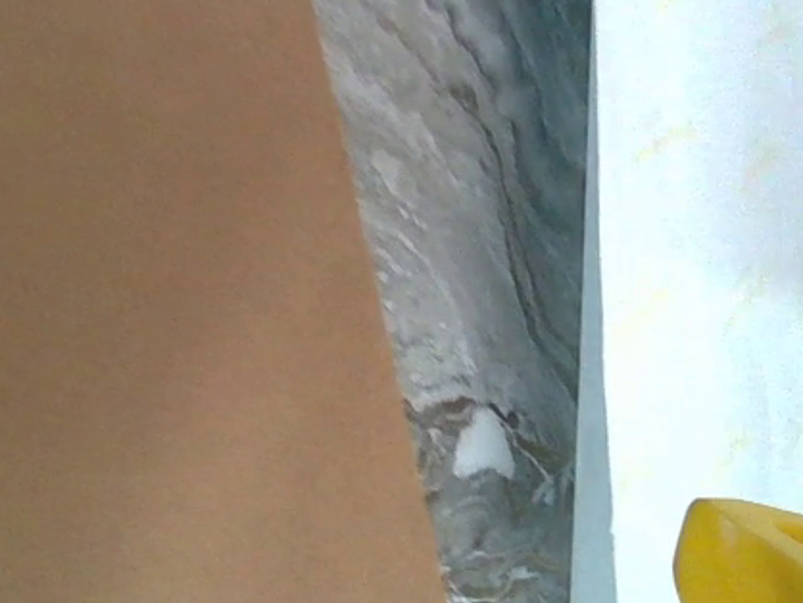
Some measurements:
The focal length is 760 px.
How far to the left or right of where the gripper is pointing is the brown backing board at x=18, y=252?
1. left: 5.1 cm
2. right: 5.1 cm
1
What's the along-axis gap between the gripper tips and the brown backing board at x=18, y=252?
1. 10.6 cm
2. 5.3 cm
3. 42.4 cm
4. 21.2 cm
2
